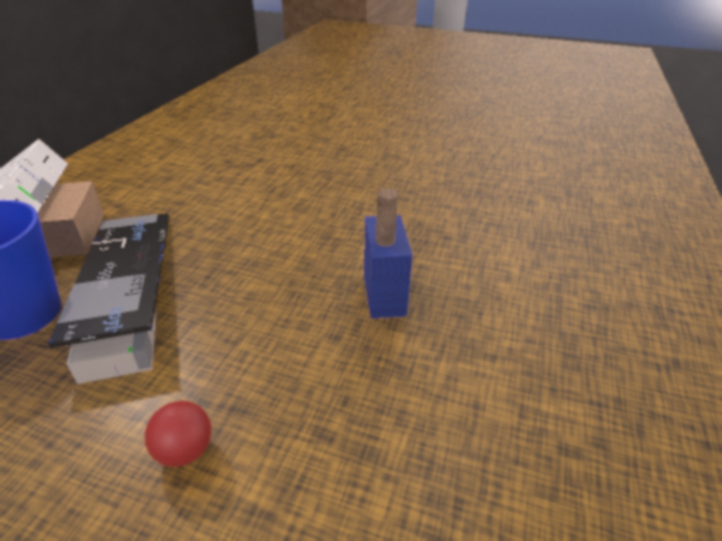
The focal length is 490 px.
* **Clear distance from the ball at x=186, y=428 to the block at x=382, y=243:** 16.8 centimeters
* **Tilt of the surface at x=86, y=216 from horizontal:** 90°
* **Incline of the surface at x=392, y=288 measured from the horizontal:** 90°
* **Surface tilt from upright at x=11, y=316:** 8°
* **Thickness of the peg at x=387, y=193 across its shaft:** 1.7 centimeters
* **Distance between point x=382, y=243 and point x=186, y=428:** 20.8 centimeters
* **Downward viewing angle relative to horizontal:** 39°
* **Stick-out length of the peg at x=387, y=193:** 4.7 centimeters
